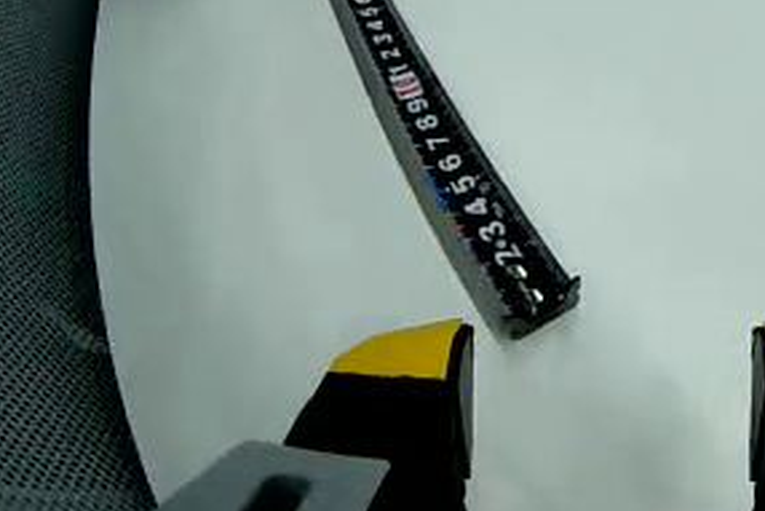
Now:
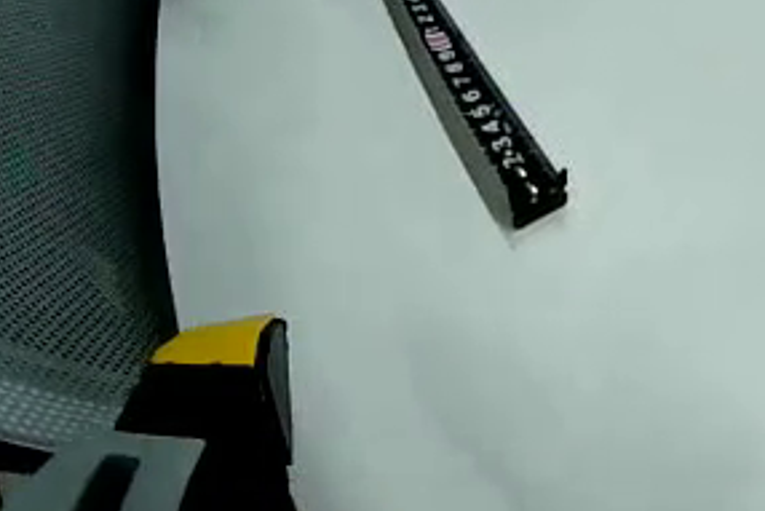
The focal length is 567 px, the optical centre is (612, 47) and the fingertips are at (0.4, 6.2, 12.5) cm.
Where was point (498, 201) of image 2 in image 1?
[487, 295]
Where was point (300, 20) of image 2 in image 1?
[250, 43]
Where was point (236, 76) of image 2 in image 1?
[180, 109]
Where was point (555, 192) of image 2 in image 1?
[565, 296]
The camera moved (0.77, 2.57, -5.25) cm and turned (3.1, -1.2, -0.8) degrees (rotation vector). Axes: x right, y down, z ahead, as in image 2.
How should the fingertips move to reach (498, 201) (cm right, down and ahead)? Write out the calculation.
Same point in image 1: (487, 295)
Lens distortion: too large to triangulate
Estimated depth ≈ 21.4 cm
Right of the camera ≈ -4.5 cm
Down from the camera ≈ 6.1 cm
Offset = (right, down, depth) − fingertips = (-4.5, 6.1, 21.4) − (0.4, 6.2, 12.5) = (-4.9, -0.1, 8.9) cm
If I closed now, would that point be between the fingertips? no
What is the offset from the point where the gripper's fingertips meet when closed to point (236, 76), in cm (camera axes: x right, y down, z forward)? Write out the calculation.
Same point in image 1: (180, 109)
Lens distortion: too large to triangulate
Estimated depth ≈ 25.1 cm
Right of the camera ≈ -19.8 cm
Down from the camera ≈ 1.5 cm
Offset = (right, down, depth) − fingertips = (-19.8, 1.5, 25.1) − (0.4, 6.2, 12.5) = (-20.2, -4.7, 12.6) cm
If I closed now, would that point be between the fingertips? no
